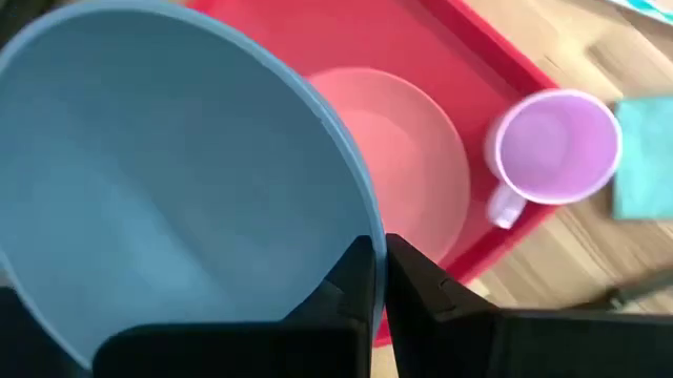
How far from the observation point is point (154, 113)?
129 mm

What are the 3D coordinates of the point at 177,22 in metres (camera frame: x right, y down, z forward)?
(-0.046, -0.047, 0.095)

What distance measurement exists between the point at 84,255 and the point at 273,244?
8.3cm

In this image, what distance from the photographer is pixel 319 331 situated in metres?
0.034

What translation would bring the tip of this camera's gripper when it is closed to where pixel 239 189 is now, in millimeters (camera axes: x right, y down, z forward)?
(-53, -18, 33)

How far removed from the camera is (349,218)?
0.118m

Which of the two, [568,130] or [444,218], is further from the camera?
[444,218]

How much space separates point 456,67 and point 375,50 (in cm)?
8.8

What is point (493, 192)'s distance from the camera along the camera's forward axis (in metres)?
0.360

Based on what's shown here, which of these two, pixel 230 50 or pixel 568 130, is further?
pixel 568 130

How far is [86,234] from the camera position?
14.5 centimetres

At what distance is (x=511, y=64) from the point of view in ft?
1.059

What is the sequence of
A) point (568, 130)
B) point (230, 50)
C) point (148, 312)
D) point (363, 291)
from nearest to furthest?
point (363, 291) < point (230, 50) < point (148, 312) < point (568, 130)

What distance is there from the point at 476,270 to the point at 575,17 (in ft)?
0.871

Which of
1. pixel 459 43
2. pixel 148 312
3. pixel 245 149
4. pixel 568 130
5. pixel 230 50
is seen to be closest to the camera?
pixel 230 50

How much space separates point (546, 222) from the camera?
0.352 metres

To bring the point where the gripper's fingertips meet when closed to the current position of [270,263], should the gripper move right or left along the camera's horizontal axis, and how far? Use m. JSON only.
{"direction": "left", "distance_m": 0.041}

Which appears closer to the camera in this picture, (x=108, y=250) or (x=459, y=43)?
(x=108, y=250)

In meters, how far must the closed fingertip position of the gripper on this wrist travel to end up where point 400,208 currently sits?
0.283

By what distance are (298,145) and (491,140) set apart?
0.234 meters

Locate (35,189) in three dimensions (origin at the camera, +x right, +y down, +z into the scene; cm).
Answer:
(-12.1, 0.0, 13.3)

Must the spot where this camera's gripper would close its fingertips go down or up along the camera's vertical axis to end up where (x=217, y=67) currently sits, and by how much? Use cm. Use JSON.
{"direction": "up", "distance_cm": 5.8}

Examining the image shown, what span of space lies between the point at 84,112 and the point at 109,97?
0.042ft

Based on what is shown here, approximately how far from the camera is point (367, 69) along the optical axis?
0.374m

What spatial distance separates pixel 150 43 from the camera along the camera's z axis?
0.105 metres

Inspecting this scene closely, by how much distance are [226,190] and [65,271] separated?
7.7cm

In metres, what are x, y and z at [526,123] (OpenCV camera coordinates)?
(0.169, -0.060, 0.309)
